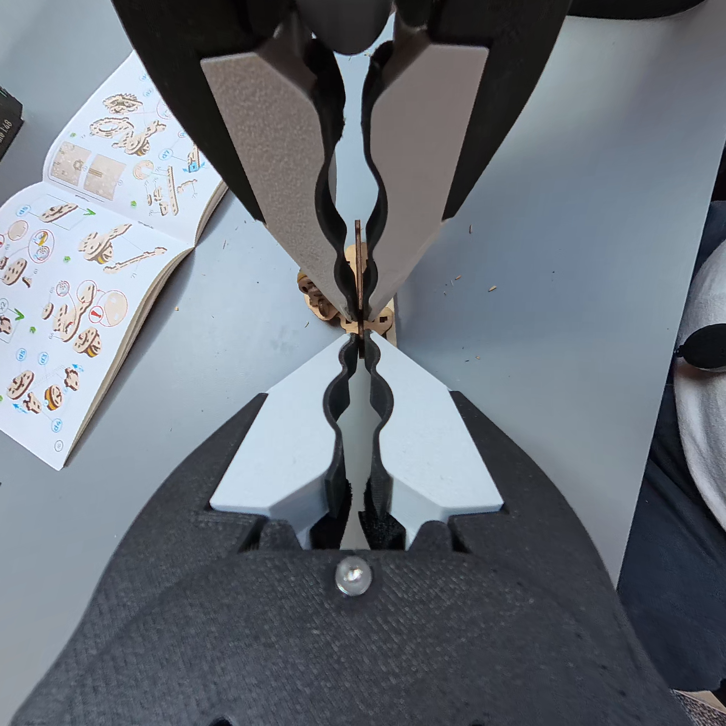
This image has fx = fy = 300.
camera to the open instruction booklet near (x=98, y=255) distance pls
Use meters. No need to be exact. ~0.19 meters.
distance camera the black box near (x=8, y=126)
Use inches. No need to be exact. ~9 inches.
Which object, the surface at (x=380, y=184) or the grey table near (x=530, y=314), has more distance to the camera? The grey table near (x=530, y=314).
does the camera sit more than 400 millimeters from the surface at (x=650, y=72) No.
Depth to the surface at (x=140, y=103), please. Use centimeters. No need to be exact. ~22 centimeters.
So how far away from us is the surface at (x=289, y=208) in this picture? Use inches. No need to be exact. ~4 inches.
